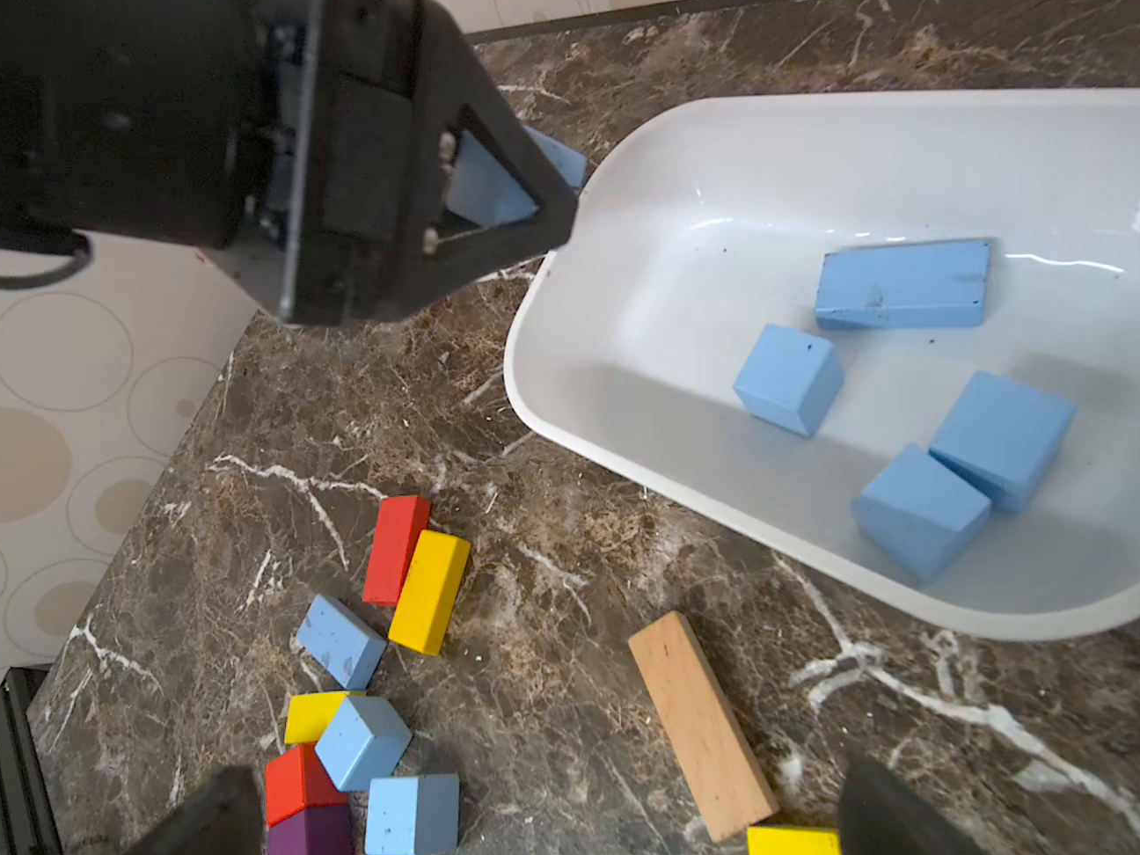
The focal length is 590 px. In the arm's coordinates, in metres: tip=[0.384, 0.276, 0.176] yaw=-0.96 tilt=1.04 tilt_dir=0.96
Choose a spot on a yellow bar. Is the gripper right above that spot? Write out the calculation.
Yellow bar: at (313, 709)
Where the gripper would land: (765, 794)
Error right in the picture ≈ -0.246 m
Error up in the picture ≈ 0.038 m
Picture right, in the arm's axes = (cos(yaw), sin(yaw)) = (cos(-0.96), sin(-0.96)) = (0.574, -0.819)
Picture up, in the arm's axes = (-sin(yaw), cos(yaw)) = (0.819, 0.574)
Move = error right × picture right + error up × picture up = -0.246 × (0.574, -0.819) + 0.038 × (0.819, 0.574) = (-0.110, 0.223) m
Goal = tip + move = (0.384, 0.276) + (-0.110, 0.223) = (0.274, 0.499) m
Length of the move = √((-0.110)² + 0.223²) = 0.249 m
Lined up (within 0.02 m)? 0.249 ≥ 0.02, so no
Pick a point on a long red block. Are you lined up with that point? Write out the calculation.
Long red block: at (401, 522)
Where the gripper would land: (765, 794)
Error right in the picture ≈ -0.188 m
Error up in the picture ≈ 0.132 m
Picture right, in the arm's axes = (cos(yaw), sin(yaw)) = (cos(-0.96), sin(-0.96)) = (0.574, -0.819)
Picture up, in the arm's axes = (-sin(yaw), cos(yaw)) = (0.819, 0.574)
Move = error right × picture right + error up × picture up = -0.188 × (0.574, -0.819) + 0.132 × (0.819, 0.574) = (0.000, 0.230) m
Goal = tip + move = (0.384, 0.276) + (0.000, 0.230) = (0.384, 0.506) m
Length of the move = √(0.000² + 0.230²) = 0.230 m
Lined up (within 0.02 m)? 0.230 ≥ 0.02, so no
